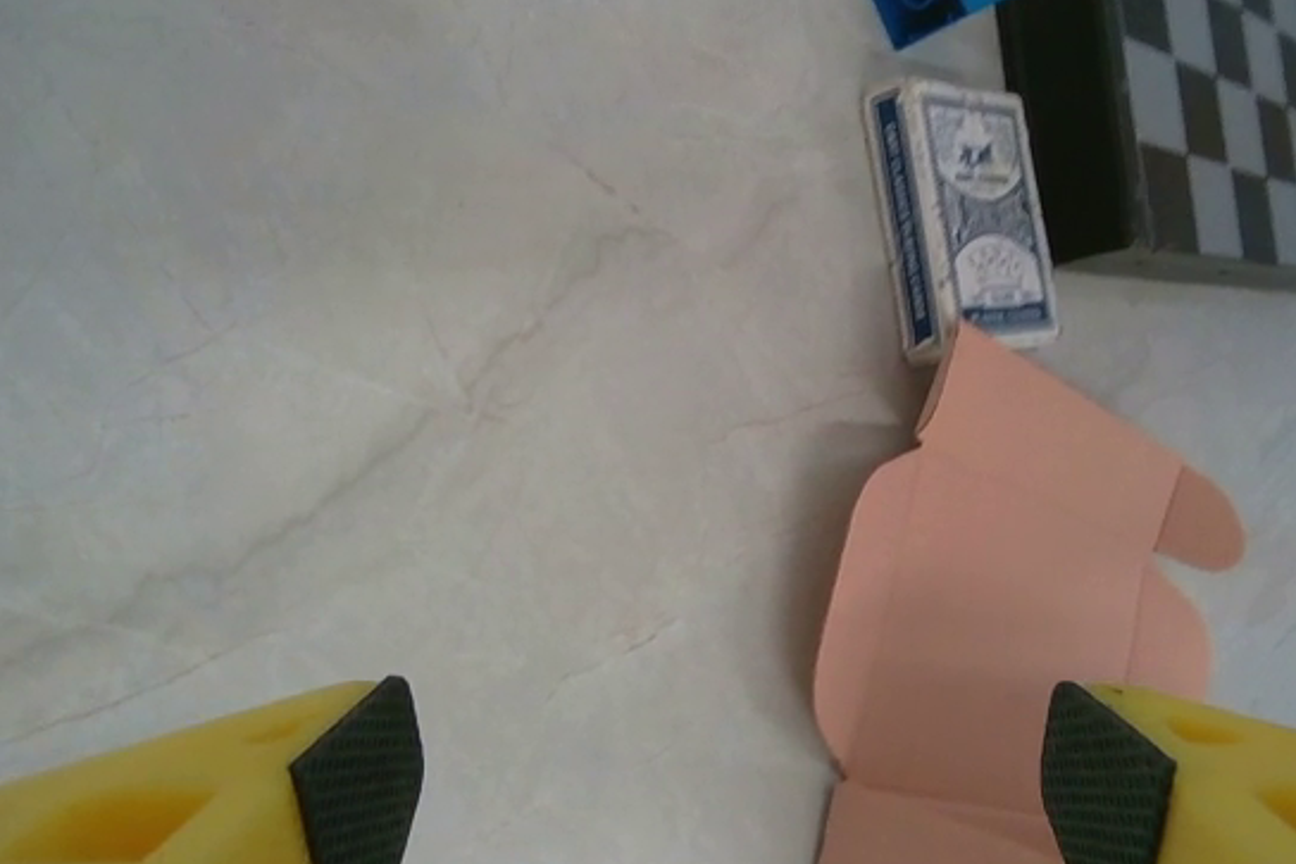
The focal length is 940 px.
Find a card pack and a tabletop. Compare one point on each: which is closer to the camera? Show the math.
Card pack: at (966, 215), depth ≈ 30.5 cm
Tabletop: at (334, 163), depth ≈ 19.6 cm
Depths: 19.6 < 30.5
Closer: tabletop
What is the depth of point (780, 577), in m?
0.26
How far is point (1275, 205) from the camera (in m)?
0.42
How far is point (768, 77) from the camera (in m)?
0.28
